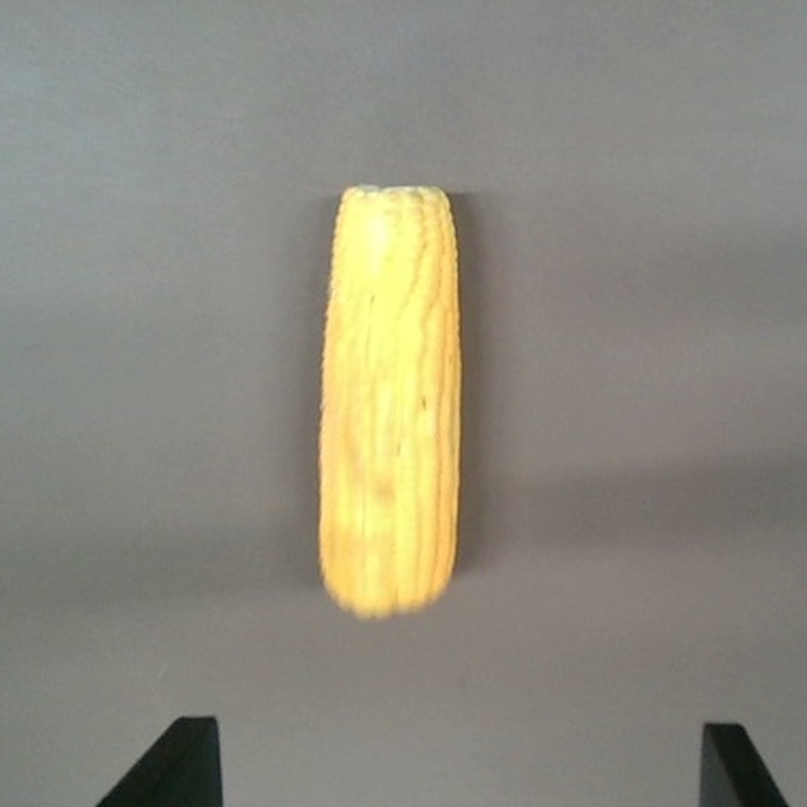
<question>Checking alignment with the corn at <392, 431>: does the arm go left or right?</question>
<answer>Left, I think.</answer>
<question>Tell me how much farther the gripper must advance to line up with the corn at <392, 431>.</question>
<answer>That'd be 12.1 cm.</answer>
